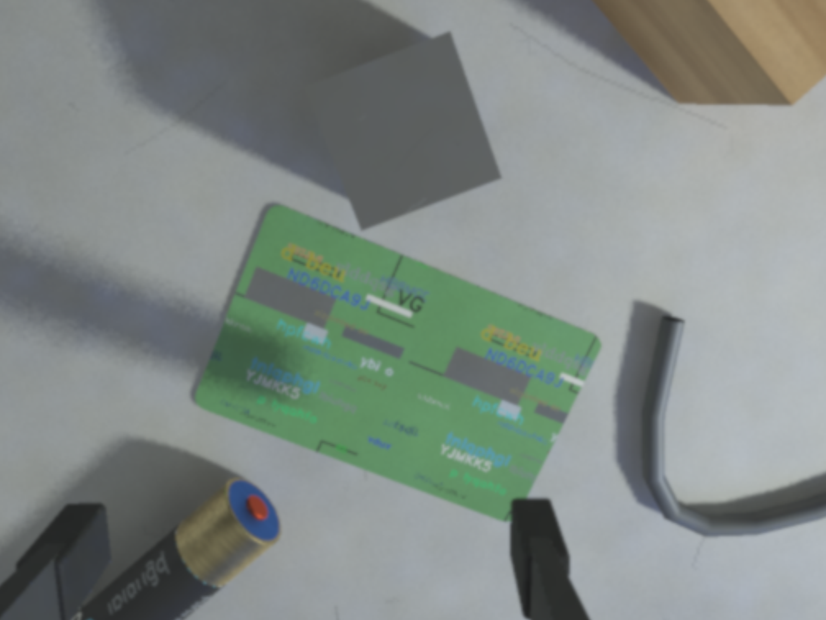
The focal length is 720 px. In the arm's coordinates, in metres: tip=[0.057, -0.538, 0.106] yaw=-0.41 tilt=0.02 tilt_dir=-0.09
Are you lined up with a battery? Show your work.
Battery: at (181, 568)
Where the gripper would land: (326, 455)
Error right in the image ≈ -0.031 m
Error up in the image ≈ -0.018 m
Image right, in the arm's axes = (cos(yaw), sin(yaw)) = (cos(-0.41), sin(-0.41)) = (0.917, -0.399)
Image up, in the arm's axes = (-sin(yaw), cos(yaw)) = (0.399, 0.917)
Move = error right · image right + error up · image up = -0.031 · (0.917, -0.399) + (-0.018) · (0.399, 0.917) = (-0.036, -0.004) m
Target = tip + move = (0.057, -0.538) + (-0.036, -0.004) = (0.021, -0.542) m
Length of the move = √((-0.036)² + (-0.004)²) = 0.036 m
Lined up (within 0.02 m)? 0.036 ≥ 0.02, so no
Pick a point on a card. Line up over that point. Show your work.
Card: at (394, 364)
Where the gripper would land: (326, 455)
Error right in the image ≈ 0.017 m
Error up in the image ≈ 0.024 m
Image right, in the arm's axes = (cos(yaw), sin(yaw)) = (cos(-0.41), sin(-0.41)) = (0.917, -0.399)
Image up, in the arm's axes = (-sin(yaw), cos(yaw)) = (0.399, 0.917)
Move = error right · image right + error up · image up = 0.017 · (0.917, -0.399) + 0.024 · (0.399, 0.917) = (0.025, 0.015) m
Target = tip + move = (0.057, -0.538) + (0.025, 0.015) = (0.082, -0.523) m
Length of the move = √(0.025² + 0.015²) = 0.029 m
Lined up before moving (within 0.02 m)? 0.029 ≥ 0.02, so no
